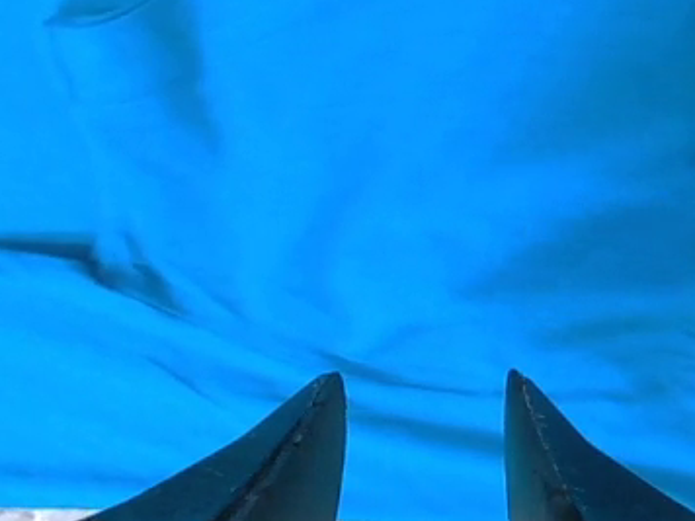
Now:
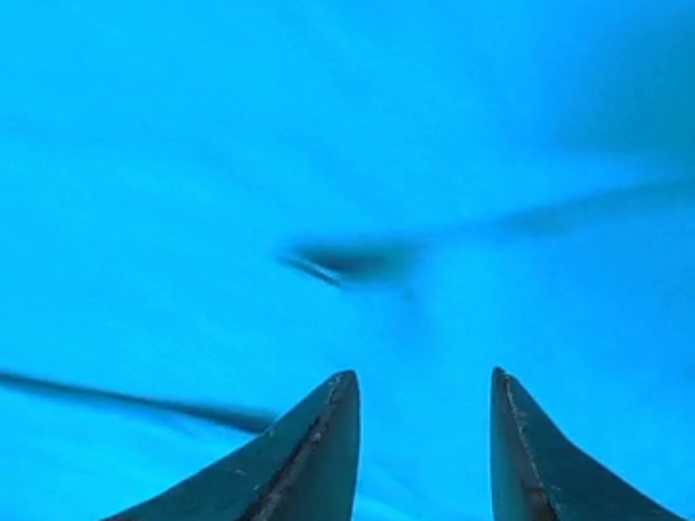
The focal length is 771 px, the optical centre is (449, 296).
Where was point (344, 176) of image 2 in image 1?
hidden
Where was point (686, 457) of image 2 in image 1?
out of view
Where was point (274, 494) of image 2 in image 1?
on the gripper
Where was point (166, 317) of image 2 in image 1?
out of view
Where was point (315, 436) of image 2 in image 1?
on the gripper
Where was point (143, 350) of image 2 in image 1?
out of view
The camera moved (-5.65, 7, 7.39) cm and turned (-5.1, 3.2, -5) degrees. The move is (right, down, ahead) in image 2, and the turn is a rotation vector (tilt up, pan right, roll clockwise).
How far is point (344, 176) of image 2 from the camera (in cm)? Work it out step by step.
Same point in image 1: hidden, so can't triangulate
Depth by eye: about 20.3 cm
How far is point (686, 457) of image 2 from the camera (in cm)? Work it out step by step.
Same point in image 1: out of view, so can't triangulate
Depth by eye: about 23.6 cm
